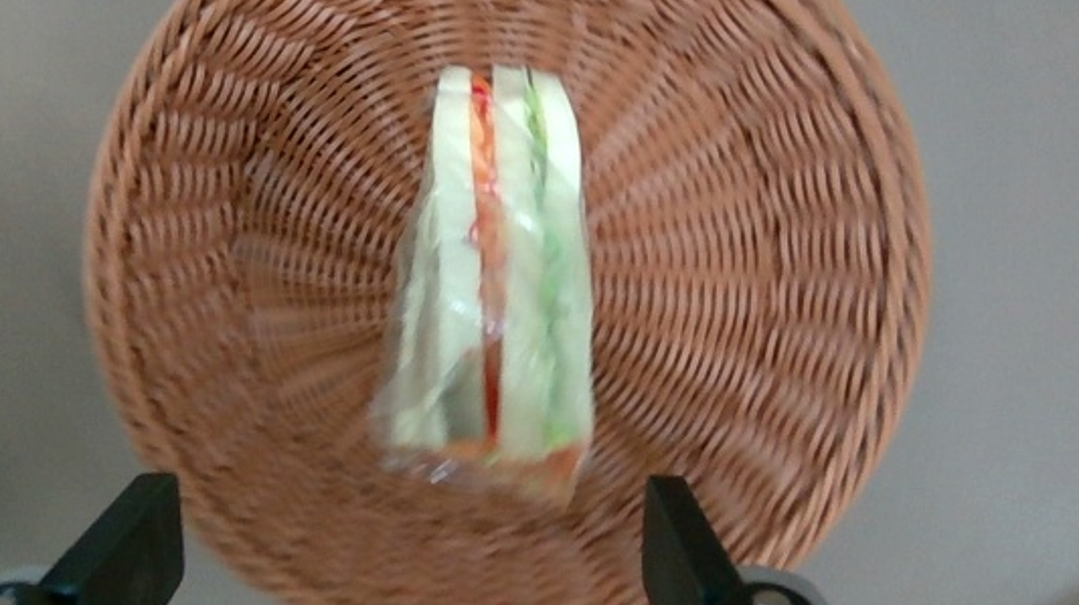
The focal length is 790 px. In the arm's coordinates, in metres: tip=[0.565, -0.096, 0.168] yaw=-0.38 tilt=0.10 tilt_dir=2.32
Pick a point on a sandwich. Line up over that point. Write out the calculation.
Sandwich: at (496, 284)
Going straight down, the gripper lands at: (446, 408)
Error right in the picture ≈ 0.013 m
Error up in the picture ≈ 0.030 m
Picture right, in the arm's axes = (cos(yaw), sin(yaw)) = (cos(-0.38), sin(-0.38)) = (0.929, -0.371)
Picture up, in the arm's axes = (-sin(yaw), cos(yaw)) = (0.371, 0.929)
Move = error right * picture right + error up * picture up = 0.013 * (0.929, -0.371) + 0.030 * (0.371, 0.929) = (0.023, 0.023) m
New position = tip + move = (0.565, -0.096) + (0.023, 0.023) = (0.588, -0.073) m
Length of the move = sqrt(0.023^2 + 0.023^2) = 0.033 m
Lined up to begin with (within 0.02 m)? 0.033 >= 0.02, so no
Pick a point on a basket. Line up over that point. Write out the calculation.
Basket: at (748, 126)
Going straight down, the gripper lands at: (446, 408)
Error right in the picture ≈ 0.104 m
Error up in the picture ≈ 0.074 m
Picture right, in the arm's axes = (cos(yaw), sin(yaw)) = (cos(-0.38), sin(-0.38)) = (0.929, -0.371)
Picture up, in the arm's axes = (-sin(yaw), cos(yaw)) = (0.371, 0.929)
Move = error right * picture right + error up * picture up = 0.104 * (0.929, -0.371) + 0.074 * (0.371, 0.929) = (0.124, 0.030) m
New position = tip + move = (0.565, -0.096) + (0.124, 0.030) = (0.689, -0.066) m
Length of the move = sqrt(0.124^2 + 0.030^2) = 0.128 m
Lined up to begin with (within 0.02 m)? 0.128 >= 0.02, so no
